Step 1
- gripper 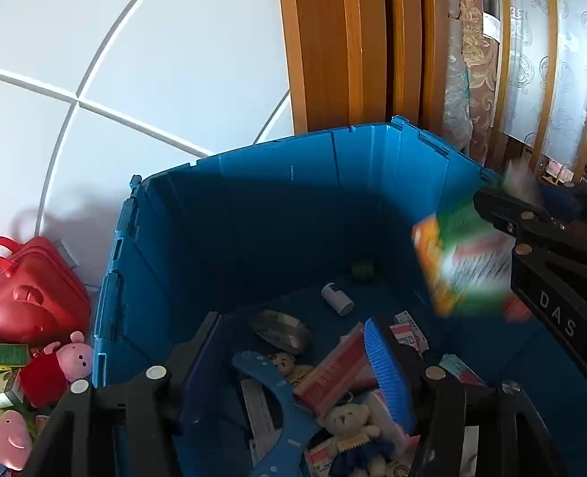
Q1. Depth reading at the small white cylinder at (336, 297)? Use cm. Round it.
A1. 48

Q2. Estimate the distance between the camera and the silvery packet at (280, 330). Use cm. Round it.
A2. 41

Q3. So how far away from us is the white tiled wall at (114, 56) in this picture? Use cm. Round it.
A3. 35

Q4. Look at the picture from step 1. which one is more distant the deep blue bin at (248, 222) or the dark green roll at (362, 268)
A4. dark green roll

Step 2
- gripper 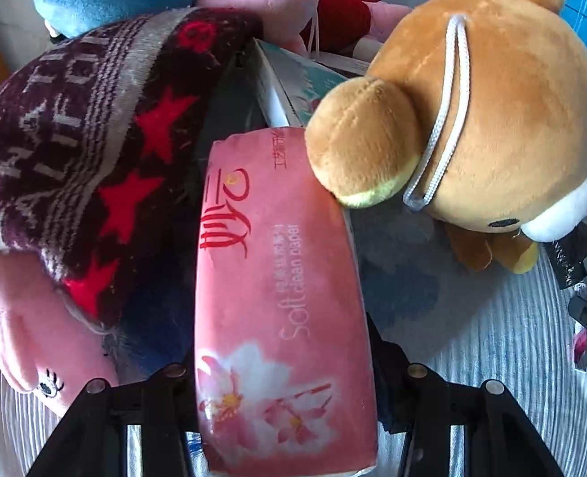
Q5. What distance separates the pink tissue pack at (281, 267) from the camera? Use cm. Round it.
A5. 8

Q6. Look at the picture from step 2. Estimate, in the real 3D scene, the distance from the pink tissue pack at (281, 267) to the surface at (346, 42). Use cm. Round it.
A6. 31

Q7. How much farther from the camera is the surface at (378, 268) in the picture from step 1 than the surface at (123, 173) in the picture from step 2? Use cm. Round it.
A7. 43

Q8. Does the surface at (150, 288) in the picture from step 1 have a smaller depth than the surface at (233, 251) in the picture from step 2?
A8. no

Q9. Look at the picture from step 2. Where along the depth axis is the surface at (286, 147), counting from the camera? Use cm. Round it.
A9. 10

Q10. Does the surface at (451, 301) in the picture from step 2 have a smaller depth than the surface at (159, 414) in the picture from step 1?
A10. no

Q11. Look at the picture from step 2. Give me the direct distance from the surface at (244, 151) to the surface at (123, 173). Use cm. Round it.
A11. 5

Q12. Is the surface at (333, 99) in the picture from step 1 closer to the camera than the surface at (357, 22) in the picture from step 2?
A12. no

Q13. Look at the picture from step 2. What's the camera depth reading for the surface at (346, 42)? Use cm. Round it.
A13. 26

